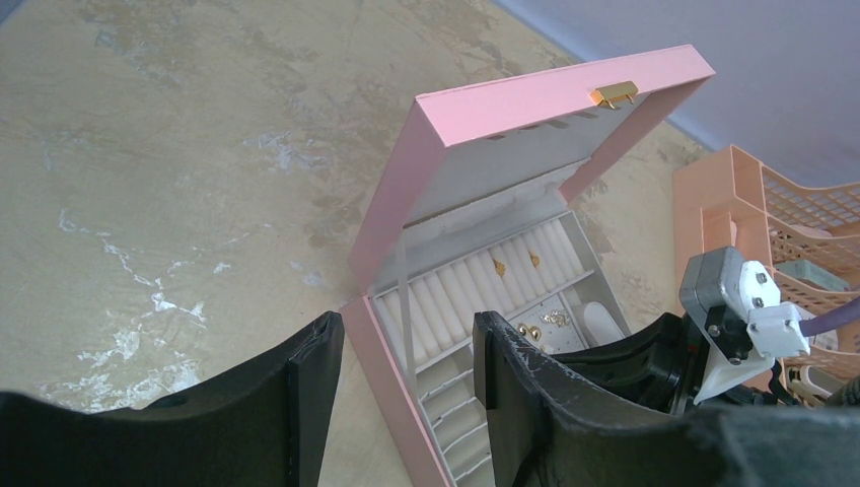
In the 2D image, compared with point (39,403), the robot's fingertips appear higher.
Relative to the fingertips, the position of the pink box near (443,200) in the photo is higher.
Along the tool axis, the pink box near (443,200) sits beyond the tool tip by 13 cm.
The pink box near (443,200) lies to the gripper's right.
